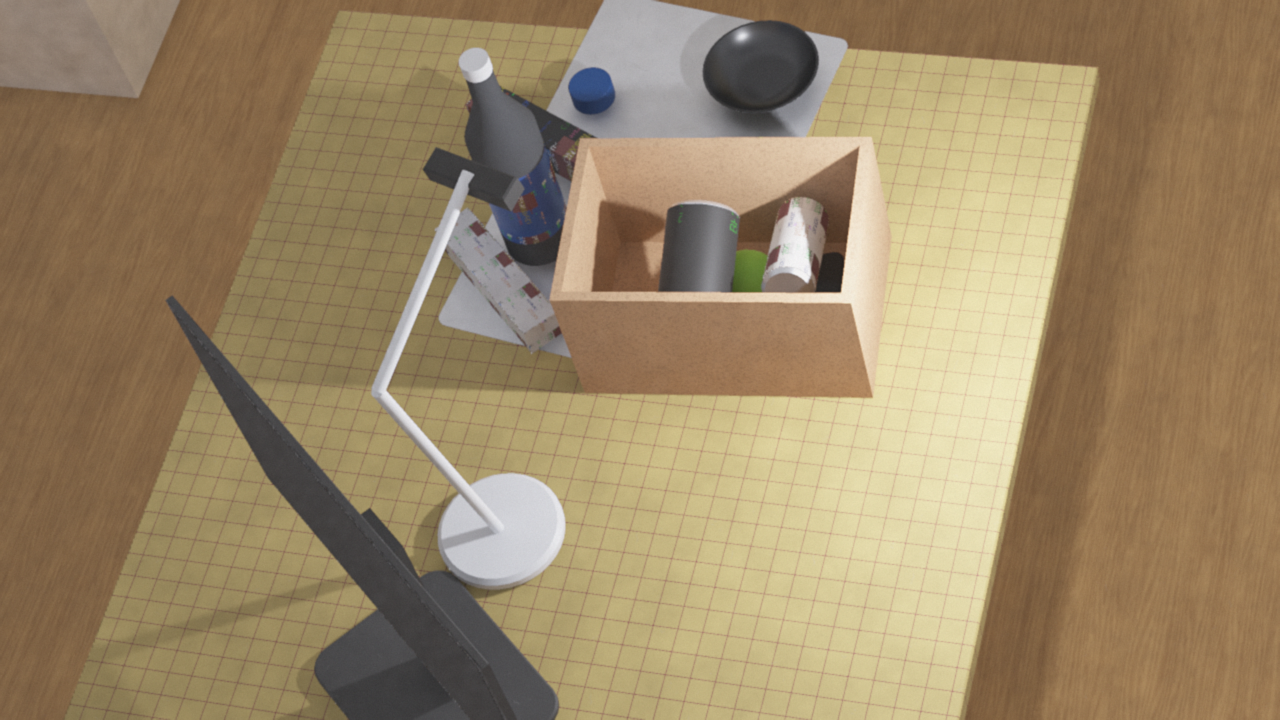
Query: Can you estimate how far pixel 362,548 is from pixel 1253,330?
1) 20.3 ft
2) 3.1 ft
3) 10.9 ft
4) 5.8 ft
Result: 4
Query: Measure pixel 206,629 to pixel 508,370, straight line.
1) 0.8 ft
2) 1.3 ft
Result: 2
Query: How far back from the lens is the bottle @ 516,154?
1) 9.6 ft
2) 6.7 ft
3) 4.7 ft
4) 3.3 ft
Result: 1
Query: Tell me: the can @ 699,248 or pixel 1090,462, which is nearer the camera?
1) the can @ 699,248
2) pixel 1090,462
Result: 1
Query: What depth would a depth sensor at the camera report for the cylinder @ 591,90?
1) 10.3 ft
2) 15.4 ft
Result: 1
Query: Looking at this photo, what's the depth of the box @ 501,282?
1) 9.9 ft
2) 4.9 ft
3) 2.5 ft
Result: 1
